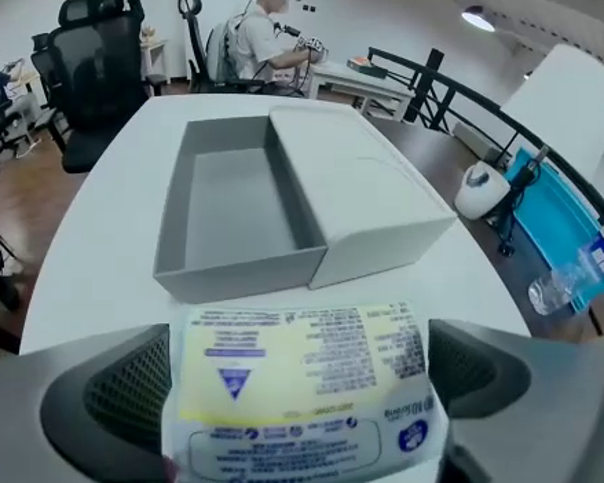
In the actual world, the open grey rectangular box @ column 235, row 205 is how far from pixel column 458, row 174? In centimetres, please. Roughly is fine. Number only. 55
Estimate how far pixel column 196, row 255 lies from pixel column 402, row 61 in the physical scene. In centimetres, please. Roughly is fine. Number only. 252
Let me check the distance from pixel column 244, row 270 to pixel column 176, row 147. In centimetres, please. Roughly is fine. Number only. 28
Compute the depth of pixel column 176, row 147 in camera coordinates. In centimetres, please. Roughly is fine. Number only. 29
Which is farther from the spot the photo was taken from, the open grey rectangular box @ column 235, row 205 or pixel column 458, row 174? pixel column 458, row 174
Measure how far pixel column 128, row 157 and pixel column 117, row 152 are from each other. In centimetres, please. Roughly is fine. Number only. 4
